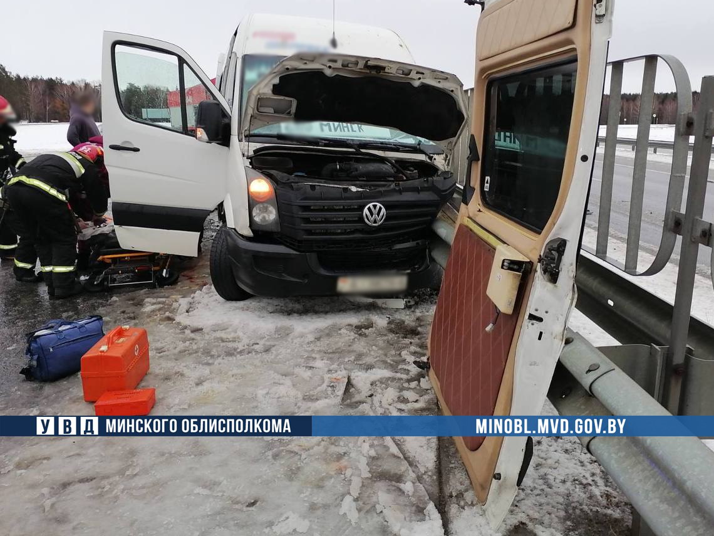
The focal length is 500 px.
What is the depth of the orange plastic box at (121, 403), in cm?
281.1
